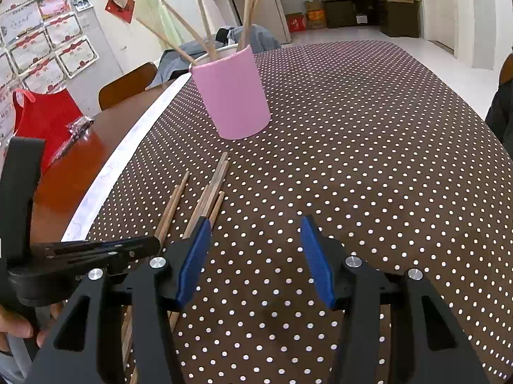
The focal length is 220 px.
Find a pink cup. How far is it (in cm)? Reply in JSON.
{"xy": [228, 83], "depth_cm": 23.8}
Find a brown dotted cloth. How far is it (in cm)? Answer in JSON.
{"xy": [368, 145], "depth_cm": 21.9}
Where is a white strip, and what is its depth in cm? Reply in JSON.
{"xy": [94, 199], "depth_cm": 29.5}
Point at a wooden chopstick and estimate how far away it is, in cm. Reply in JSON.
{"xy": [212, 52], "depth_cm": 26.7}
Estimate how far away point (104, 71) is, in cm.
108.1
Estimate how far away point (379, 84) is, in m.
0.307
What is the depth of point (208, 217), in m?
0.210
